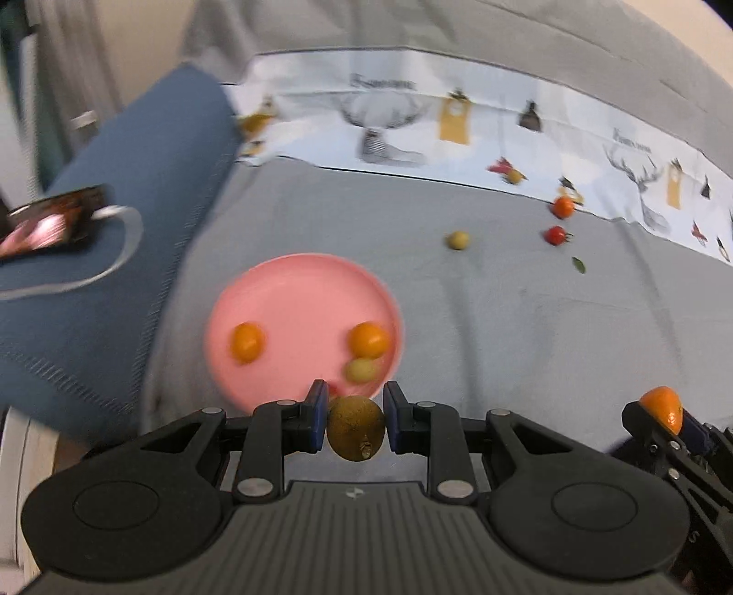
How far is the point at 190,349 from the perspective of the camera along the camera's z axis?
324 millimetres

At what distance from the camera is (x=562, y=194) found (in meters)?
0.538

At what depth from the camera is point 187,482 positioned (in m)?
0.057

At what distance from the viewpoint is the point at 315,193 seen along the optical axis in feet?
1.620

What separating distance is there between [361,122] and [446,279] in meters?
0.381

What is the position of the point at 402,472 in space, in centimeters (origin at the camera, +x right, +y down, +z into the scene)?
(4.2, 15.3, 28.7)

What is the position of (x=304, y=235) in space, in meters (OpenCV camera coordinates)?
(-0.071, -0.094, 0.445)

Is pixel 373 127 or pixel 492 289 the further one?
pixel 373 127

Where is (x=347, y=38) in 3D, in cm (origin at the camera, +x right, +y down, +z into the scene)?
(-2.0, -49.5, 48.6)

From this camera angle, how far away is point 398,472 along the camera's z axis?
287mm

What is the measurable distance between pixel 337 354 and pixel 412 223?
23.2cm

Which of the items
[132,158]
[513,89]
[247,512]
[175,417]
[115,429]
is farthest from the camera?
[513,89]

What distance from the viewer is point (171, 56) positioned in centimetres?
62.8

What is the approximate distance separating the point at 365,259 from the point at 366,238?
0.037 m

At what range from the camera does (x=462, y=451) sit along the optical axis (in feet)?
0.243

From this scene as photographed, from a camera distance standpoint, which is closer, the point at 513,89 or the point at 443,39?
the point at 443,39

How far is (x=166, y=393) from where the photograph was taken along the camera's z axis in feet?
0.968

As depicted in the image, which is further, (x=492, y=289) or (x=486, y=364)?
(x=492, y=289)

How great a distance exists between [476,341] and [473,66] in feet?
1.729

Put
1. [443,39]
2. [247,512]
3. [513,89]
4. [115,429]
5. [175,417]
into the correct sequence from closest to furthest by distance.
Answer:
1. [247,512]
2. [115,429]
3. [175,417]
4. [443,39]
5. [513,89]

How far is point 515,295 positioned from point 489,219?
14.4 cm

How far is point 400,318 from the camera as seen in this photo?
384 mm

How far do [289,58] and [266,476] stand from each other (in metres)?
0.673
